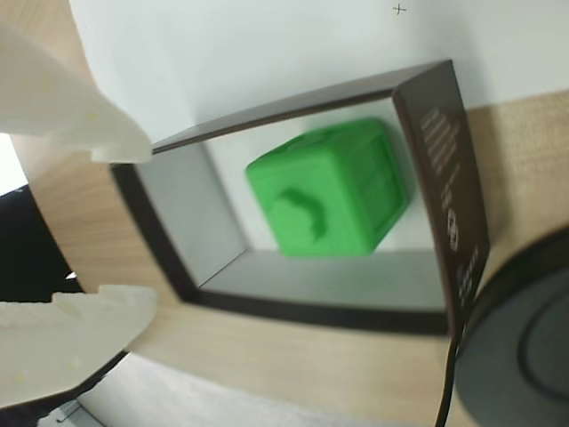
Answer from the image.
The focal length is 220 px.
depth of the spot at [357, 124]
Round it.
I'd estimate 16 cm.
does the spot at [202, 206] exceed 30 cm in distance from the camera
no
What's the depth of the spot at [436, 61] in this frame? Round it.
Close to 13 cm.
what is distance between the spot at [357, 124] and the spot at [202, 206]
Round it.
The distance is about 17 cm.
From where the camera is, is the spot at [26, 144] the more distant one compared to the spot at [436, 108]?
yes
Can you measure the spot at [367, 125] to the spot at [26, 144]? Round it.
65 cm or so.
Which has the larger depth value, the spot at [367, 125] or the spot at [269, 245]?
Looks like the spot at [269, 245].
